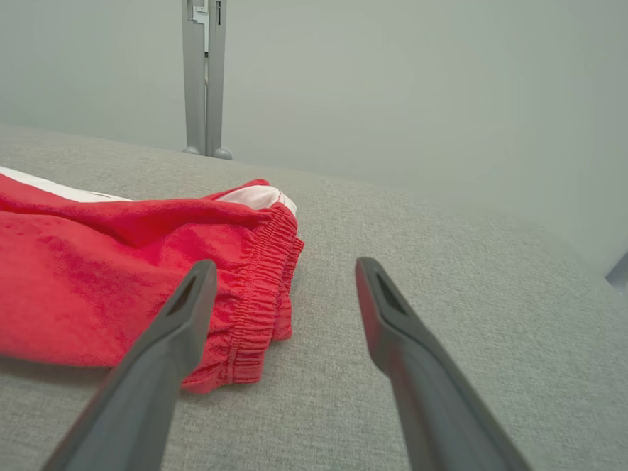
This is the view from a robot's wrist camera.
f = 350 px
Input: Would the elastic waistband located at (258, 293) be more than 120 millimetres from the camera in this shot? Answer in JSON.
Output: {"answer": true}
Input: Would the spot at (311, 415) be more than 400 millimetres from the camera in this shot? Answer in JSON.
Output: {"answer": false}
Input: Would the spot at (166, 395) be more than 100 millimetres from the camera in this shot? Answer in JSON.
Output: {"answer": false}
Input: Would the spot at (273, 283) be more than 80 millimetres from the camera in this shot? Answer in JSON.
Output: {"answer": true}
Input: Would the spot at (243, 152) be more than 300 millimetres from the camera in this shot? Answer in JSON.
Output: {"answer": true}
Input: Would the spot at (377, 69) be more than 900 millimetres from the camera in this shot? Answer in JSON.
Output: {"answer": false}
Input: Estimate the real-world distance between the spot at (178, 261) and the elastic waistband located at (258, 293). I need it in millimetres. No need to be exact. Answer in JSON.
Output: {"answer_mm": 50}
Input: please estimate depth for the spot at (539, 412)
I need it in millimetres. No need to be exact. Answer in JSON.
Output: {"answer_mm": 209}
